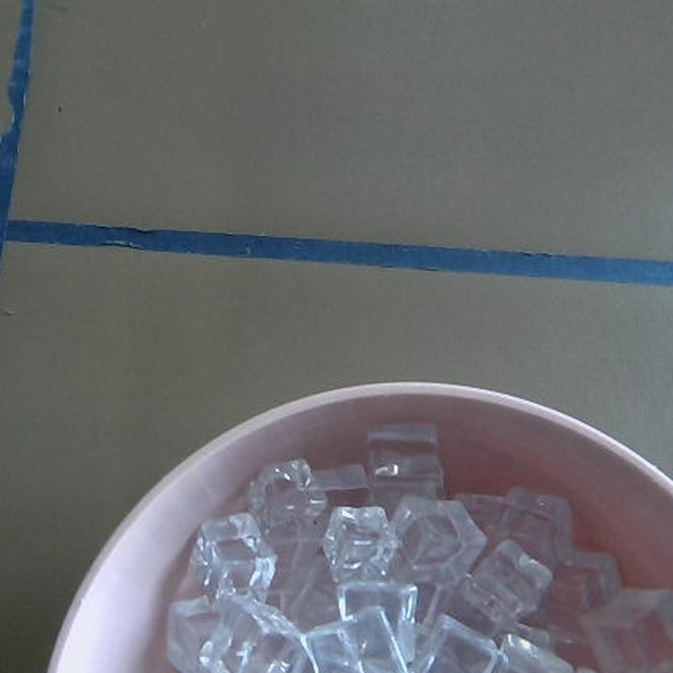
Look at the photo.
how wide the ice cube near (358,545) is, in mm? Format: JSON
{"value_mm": 24}
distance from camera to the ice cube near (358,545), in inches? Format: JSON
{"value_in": 9.3}
